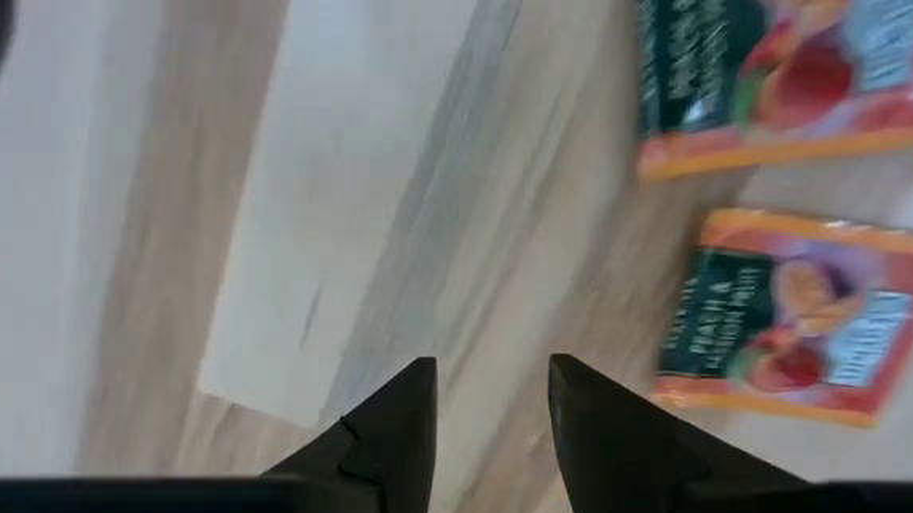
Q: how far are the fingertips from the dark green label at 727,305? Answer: 87 millimetres
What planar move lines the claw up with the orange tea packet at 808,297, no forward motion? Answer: 98 millimetres right / 1 millimetre up
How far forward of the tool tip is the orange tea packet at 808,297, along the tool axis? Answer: 48 millimetres
